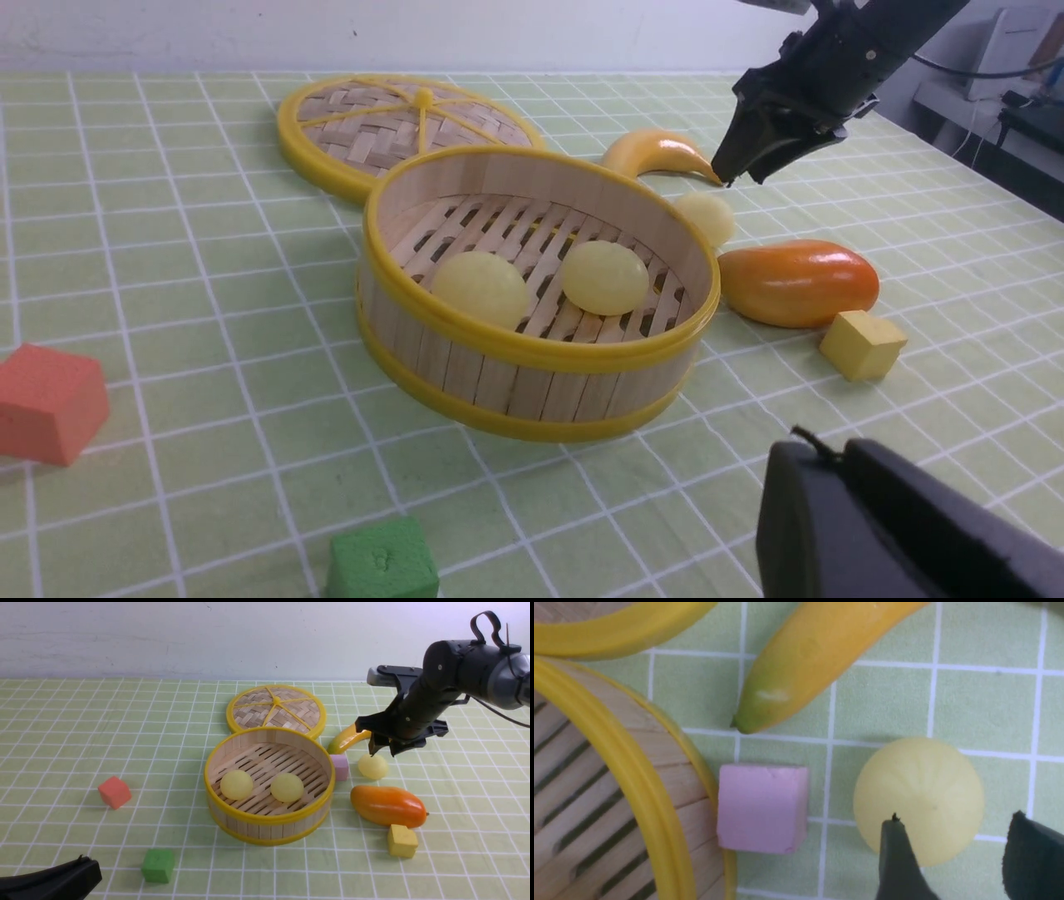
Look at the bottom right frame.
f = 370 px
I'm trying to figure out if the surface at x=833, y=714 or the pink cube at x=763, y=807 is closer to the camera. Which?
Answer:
The pink cube at x=763, y=807
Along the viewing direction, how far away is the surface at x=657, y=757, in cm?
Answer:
Around 15.2cm
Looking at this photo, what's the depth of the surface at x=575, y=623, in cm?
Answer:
Around 18.2cm
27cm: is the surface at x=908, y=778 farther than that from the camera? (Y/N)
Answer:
N
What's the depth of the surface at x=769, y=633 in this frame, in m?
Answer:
Around 0.193m
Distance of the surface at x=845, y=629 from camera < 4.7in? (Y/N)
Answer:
N
